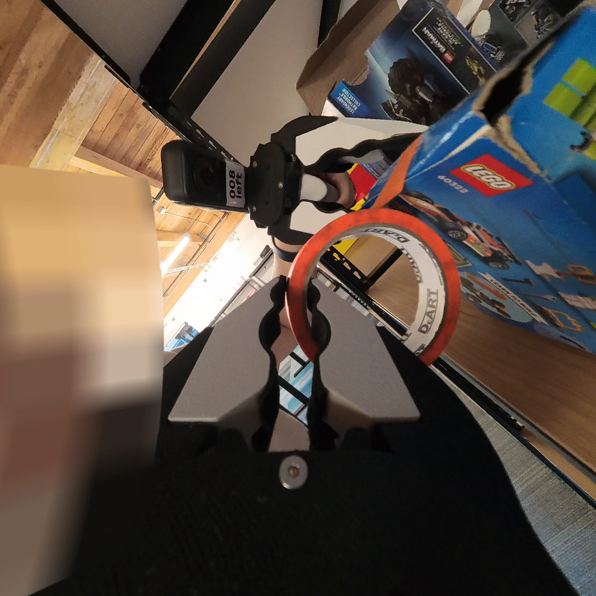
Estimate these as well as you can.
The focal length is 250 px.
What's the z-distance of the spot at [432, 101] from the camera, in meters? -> 0.289
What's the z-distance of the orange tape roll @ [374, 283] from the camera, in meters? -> 0.536
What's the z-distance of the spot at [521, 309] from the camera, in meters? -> 0.160
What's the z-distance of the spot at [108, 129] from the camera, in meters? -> 2.412
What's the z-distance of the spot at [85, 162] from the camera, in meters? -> 2.134
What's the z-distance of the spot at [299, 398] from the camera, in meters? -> 3.098
